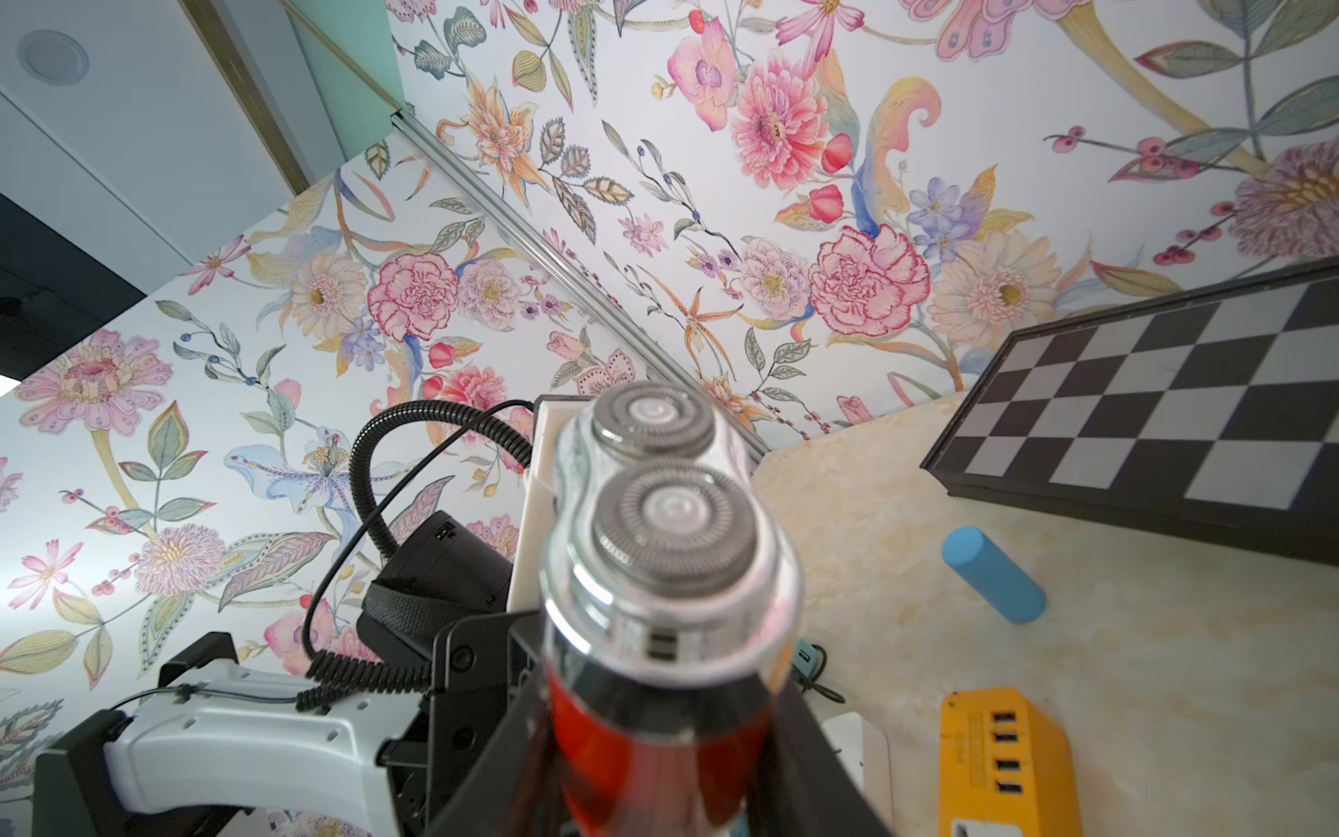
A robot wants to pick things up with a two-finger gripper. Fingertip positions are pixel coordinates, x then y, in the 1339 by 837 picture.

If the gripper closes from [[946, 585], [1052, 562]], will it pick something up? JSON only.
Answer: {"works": true}

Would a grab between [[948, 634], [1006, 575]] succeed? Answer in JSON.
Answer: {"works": false, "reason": "finger_hits_object"}

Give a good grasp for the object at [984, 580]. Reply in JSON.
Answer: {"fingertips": [[962, 603], [1027, 549]]}

